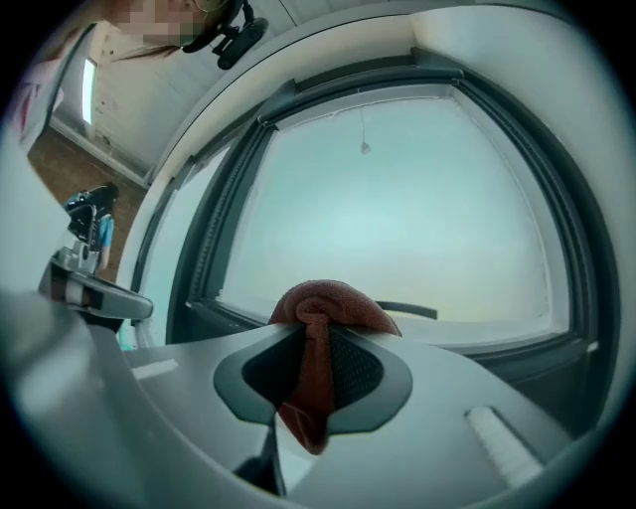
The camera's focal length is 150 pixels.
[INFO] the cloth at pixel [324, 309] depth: 9.5 cm
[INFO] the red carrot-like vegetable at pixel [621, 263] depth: Not in frame
